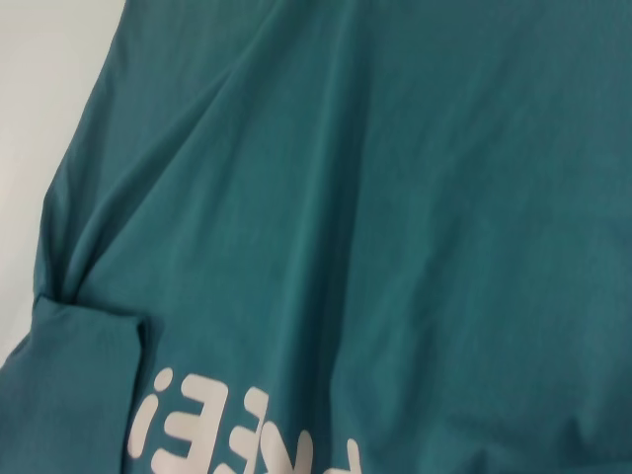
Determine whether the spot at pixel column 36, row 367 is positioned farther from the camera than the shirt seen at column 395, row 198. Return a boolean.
true

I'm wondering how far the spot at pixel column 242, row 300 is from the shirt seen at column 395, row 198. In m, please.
0.103 meters

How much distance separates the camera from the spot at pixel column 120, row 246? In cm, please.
39.6 centimeters

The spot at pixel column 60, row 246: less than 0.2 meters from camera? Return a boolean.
false

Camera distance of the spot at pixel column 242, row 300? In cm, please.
33.7 centimeters

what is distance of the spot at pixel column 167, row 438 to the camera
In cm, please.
32.6 centimeters

